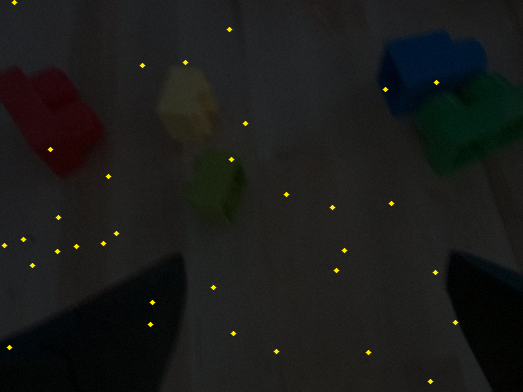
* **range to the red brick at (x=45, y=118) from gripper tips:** 19.4 cm
